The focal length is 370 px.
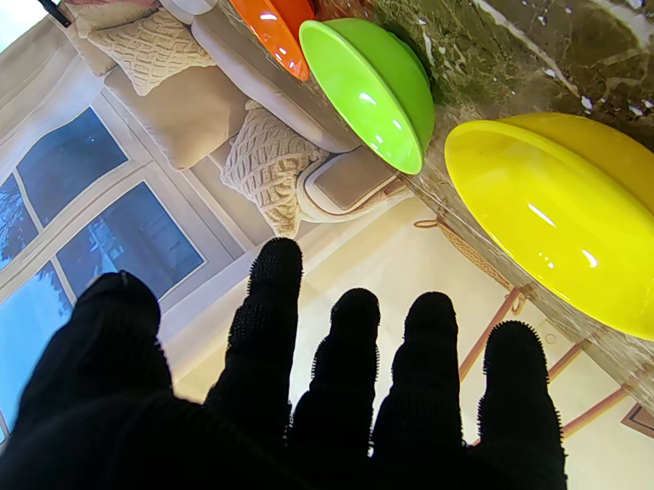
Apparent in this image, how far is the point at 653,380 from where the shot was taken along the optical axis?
0.389 m

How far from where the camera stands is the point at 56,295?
627 millimetres

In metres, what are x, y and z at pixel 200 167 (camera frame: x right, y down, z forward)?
(-0.229, -0.140, 0.661)

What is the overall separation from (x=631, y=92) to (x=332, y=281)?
443mm

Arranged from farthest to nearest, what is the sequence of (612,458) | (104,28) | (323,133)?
(104,28) → (323,133) → (612,458)

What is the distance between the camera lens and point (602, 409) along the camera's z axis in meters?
0.512

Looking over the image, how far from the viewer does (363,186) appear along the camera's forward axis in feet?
2.009

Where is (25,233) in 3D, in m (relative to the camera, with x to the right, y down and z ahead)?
(-0.591, -0.024, 0.685)

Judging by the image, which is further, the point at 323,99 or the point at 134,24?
the point at 134,24

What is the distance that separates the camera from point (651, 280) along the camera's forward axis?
0.204 meters

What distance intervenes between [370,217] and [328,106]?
0.667ft

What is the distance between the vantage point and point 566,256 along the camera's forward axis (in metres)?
0.242

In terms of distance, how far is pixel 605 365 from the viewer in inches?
19.71

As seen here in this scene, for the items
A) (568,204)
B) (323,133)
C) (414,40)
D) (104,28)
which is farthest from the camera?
(104,28)

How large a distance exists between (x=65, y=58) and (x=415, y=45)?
89.4cm

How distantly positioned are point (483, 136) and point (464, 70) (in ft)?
0.244

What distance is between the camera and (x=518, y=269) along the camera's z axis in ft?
1.569

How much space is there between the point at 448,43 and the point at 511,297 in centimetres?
43.3

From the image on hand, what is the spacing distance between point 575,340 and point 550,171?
404 mm

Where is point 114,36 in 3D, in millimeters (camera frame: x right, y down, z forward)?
(-461, -451, 776)

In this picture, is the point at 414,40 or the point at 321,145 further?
the point at 321,145

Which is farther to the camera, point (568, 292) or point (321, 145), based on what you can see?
point (321, 145)

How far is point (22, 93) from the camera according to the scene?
80.0 centimetres
